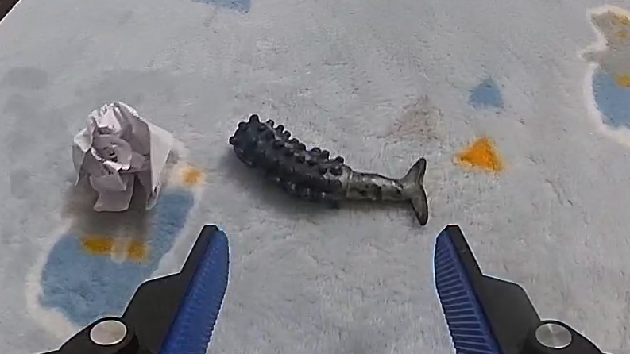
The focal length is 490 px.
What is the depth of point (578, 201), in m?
0.168
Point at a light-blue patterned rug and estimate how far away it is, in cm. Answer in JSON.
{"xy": [486, 31], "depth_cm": 21.8}
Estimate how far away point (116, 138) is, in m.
0.154
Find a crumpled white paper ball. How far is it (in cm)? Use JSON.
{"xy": [118, 165], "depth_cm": 15.1}
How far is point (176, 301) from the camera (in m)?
0.088
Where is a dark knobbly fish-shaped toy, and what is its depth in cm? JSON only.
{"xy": [321, 179], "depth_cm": 16.5}
